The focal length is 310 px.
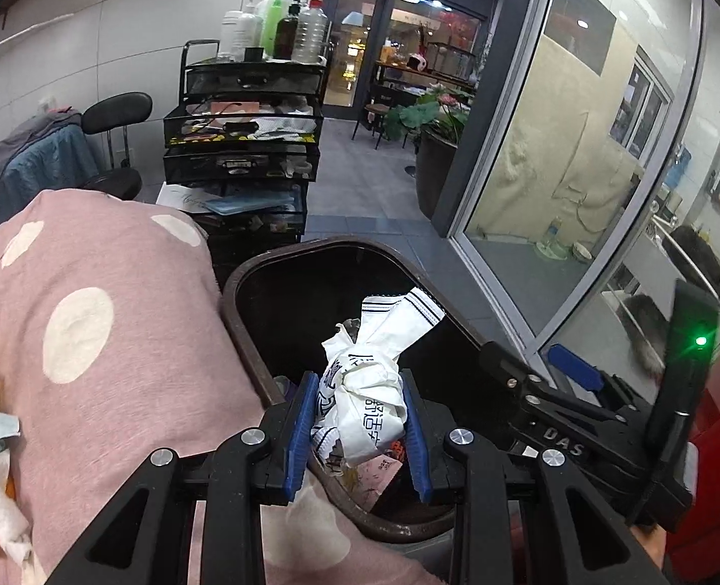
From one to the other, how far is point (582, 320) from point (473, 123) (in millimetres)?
1030

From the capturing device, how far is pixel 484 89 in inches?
45.45

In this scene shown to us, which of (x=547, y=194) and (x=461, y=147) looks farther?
(x=547, y=194)

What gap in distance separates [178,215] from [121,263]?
17.2cm

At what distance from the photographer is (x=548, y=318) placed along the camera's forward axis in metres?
1.268

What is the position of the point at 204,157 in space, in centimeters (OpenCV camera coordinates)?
(-31.6, -27.7, 53.3)

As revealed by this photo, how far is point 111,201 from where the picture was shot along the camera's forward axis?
262 millimetres

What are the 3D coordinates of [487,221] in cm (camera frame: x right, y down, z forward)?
(70.7, -39.8, 159.3)

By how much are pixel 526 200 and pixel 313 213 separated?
1258 millimetres

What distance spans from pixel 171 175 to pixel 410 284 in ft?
1.758

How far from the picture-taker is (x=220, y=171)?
56.0 cm

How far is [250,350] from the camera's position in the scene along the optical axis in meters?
0.229

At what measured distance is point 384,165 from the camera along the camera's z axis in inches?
106.87

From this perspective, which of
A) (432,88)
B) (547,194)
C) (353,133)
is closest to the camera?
(547,194)

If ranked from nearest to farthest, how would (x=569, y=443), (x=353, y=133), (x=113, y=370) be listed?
(x=569, y=443) → (x=113, y=370) → (x=353, y=133)

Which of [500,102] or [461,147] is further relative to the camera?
[461,147]

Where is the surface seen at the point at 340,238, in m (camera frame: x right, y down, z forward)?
(-0.023, -0.063, 0.361)

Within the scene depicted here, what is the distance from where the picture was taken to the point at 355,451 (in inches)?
3.82

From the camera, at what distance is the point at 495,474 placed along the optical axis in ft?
0.195

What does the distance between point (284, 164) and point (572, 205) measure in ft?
6.315

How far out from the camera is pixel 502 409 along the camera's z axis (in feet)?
0.890

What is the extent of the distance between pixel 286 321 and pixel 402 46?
4313 millimetres

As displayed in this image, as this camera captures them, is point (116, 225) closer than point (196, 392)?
No
